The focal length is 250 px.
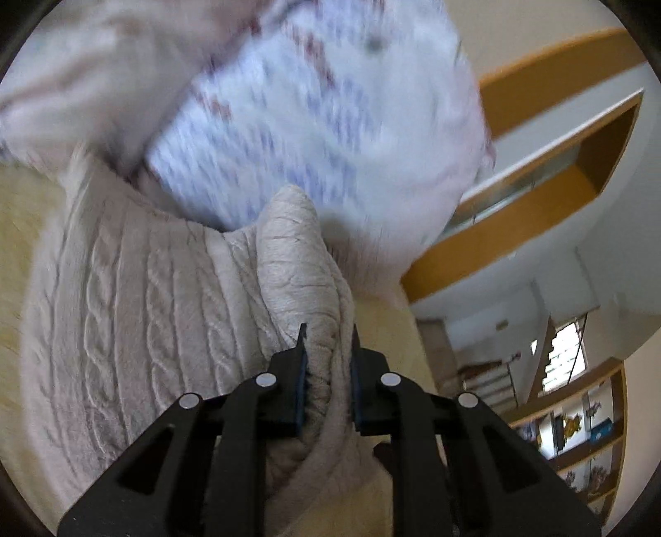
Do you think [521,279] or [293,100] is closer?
[293,100]

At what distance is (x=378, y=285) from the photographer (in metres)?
0.35

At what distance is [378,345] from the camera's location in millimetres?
371

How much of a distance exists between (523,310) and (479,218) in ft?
11.33

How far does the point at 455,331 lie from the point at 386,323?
466.1cm

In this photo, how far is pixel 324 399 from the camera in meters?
0.09

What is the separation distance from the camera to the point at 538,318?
3.36 meters

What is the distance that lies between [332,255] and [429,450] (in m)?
0.22

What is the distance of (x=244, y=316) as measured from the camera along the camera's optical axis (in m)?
0.11

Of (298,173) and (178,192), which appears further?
(298,173)

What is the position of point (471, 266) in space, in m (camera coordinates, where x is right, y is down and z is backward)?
(0.902, -0.026, -1.431)

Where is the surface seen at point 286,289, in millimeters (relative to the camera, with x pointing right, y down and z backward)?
(-19, 9, -114)

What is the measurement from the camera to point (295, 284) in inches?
4.49

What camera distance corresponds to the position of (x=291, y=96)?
0.499 feet

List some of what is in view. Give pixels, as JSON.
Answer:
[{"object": "cable-knit sweater", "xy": [156, 330]}]

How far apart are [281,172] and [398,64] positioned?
15.0 centimetres

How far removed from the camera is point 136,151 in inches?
5.24

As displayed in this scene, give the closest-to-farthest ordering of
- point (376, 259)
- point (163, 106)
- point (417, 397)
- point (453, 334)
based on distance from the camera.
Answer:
1. point (417, 397)
2. point (163, 106)
3. point (376, 259)
4. point (453, 334)
